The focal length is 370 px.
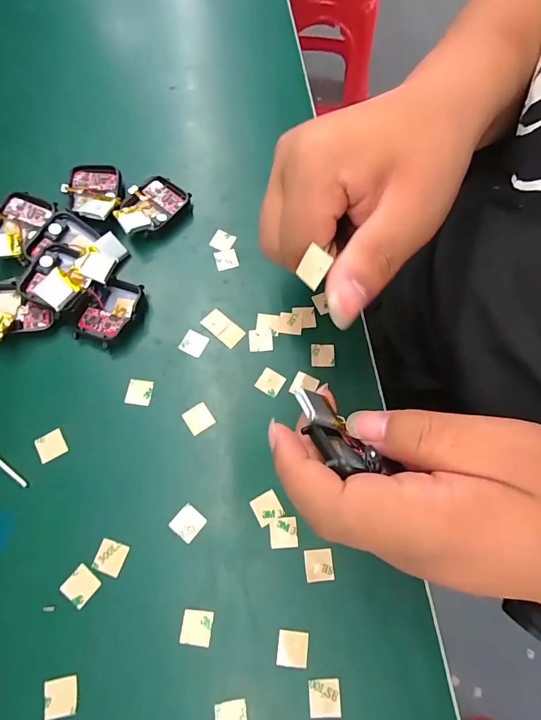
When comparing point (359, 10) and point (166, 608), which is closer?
point (166, 608)

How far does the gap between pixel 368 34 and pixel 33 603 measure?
4.421 feet

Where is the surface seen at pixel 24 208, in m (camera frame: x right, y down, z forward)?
(-0.173, -0.107, 0.258)

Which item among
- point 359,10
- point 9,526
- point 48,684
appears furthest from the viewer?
point 359,10

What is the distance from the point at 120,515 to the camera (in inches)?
8.10

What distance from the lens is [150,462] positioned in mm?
215

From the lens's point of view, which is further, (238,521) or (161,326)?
(161,326)

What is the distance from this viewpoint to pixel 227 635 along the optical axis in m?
0.190

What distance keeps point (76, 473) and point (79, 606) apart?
0.067 m

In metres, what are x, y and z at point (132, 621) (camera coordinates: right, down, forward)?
(-0.072, 0.136, 0.191)

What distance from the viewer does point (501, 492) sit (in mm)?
126

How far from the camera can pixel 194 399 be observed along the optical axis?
23.0 centimetres

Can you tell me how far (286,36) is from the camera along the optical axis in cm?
35.8

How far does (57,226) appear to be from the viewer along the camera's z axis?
0.816ft

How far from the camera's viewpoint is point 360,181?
0.516 feet

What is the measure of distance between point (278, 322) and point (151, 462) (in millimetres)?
119

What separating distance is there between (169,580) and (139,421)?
3.50 inches

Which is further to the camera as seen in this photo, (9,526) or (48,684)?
(9,526)

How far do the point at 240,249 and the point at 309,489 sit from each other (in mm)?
189

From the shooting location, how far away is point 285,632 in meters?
0.191

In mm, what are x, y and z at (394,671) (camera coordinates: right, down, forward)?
(64, 160, 188)

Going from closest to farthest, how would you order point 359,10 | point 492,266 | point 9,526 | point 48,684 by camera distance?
point 48,684 → point 9,526 → point 492,266 → point 359,10

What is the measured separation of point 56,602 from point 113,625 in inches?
1.28
